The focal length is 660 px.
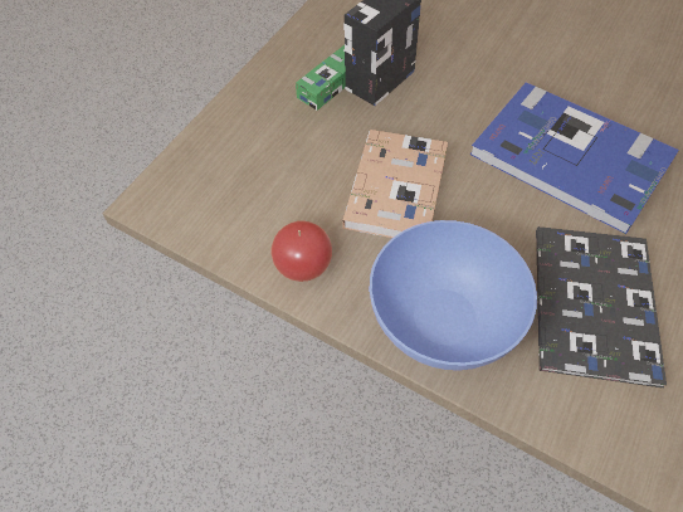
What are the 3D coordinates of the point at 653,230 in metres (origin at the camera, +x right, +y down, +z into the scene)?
(0.420, -0.035, 0.909)

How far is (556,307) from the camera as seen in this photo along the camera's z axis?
83.9 centimetres

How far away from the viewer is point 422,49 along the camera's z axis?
1.115 metres

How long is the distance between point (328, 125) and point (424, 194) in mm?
207

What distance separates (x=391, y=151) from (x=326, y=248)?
215 millimetres

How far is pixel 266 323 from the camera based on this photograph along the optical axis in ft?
6.234

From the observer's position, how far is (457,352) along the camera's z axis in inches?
31.92

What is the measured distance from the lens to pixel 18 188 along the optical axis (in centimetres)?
218.4

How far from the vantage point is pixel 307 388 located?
1797 millimetres

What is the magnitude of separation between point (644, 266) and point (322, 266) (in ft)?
1.359

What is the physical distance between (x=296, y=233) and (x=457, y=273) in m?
0.215

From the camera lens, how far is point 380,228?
901 mm

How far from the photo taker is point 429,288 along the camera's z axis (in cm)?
86.1

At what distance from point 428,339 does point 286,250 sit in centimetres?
20.6

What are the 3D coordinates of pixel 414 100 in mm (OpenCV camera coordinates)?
(117, -250, 1051)

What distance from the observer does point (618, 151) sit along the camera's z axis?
0.957 m

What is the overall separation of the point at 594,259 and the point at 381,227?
278 millimetres

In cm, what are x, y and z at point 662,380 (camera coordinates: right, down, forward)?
(36.8, 14.2, 78.7)
